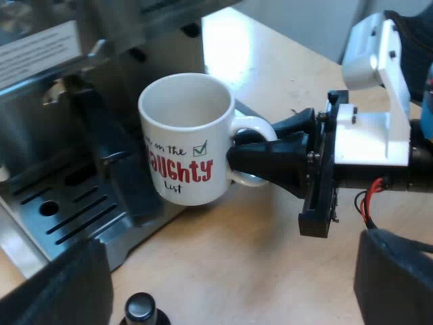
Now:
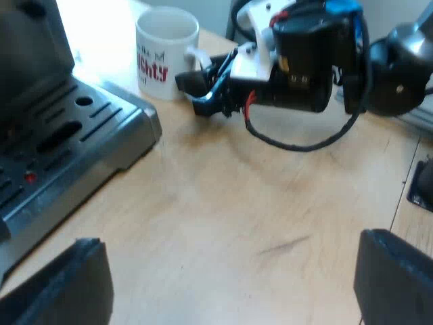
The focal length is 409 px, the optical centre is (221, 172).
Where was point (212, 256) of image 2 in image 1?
[307, 271]
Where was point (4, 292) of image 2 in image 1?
[125, 266]
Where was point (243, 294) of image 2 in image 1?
[333, 313]
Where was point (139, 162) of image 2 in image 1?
hidden
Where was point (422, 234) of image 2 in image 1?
out of view
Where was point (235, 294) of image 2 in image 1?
[326, 311]
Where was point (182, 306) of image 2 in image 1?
[274, 311]
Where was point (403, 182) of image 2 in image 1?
out of view
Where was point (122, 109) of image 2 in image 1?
hidden
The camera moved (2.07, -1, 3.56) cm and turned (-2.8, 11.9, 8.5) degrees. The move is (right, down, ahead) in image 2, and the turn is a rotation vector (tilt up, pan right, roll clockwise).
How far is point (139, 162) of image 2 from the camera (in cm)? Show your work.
In image 1: hidden, so can't triangulate
Depth by eye ≈ 48.7 cm
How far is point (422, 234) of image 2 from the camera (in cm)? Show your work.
In image 1: out of view, so can't triangulate
Depth by eye ≈ 47.3 cm
